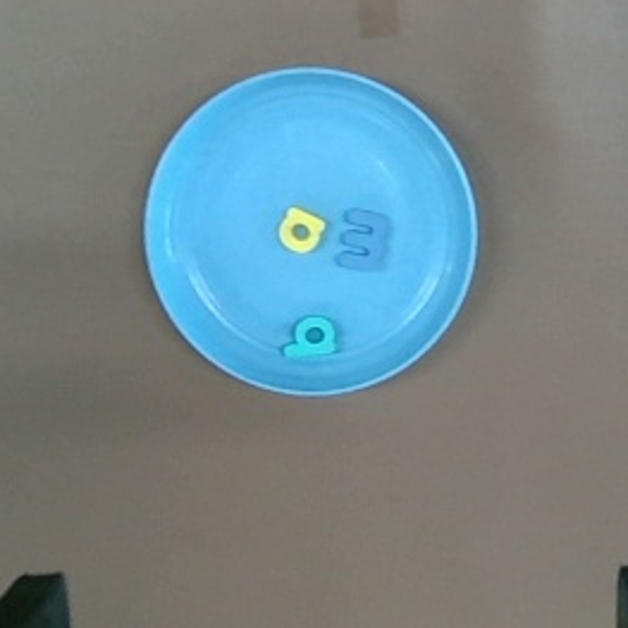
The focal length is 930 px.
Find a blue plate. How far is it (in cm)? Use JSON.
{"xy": [211, 263], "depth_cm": 57.1}
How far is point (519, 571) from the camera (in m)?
0.61
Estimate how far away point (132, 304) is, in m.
0.58
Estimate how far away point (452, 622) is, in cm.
61.3
